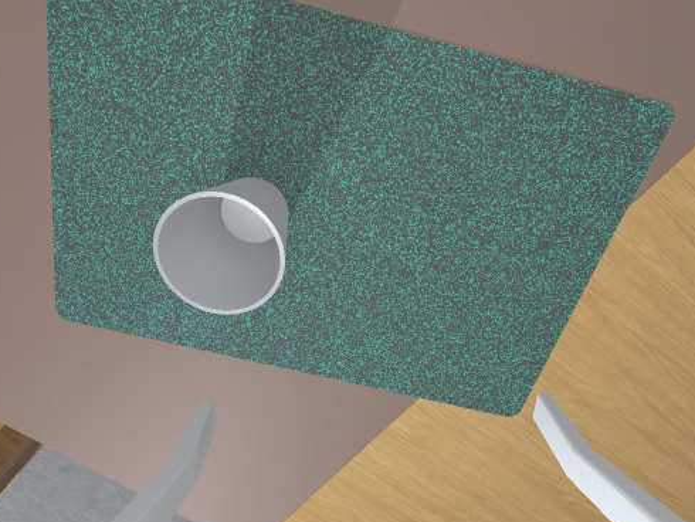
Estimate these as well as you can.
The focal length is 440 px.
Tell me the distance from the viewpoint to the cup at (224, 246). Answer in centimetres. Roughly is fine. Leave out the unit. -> 35
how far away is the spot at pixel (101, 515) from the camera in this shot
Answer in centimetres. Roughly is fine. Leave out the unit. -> 134
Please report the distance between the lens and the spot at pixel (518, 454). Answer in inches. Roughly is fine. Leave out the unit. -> 63
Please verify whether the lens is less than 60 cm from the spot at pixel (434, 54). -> Yes
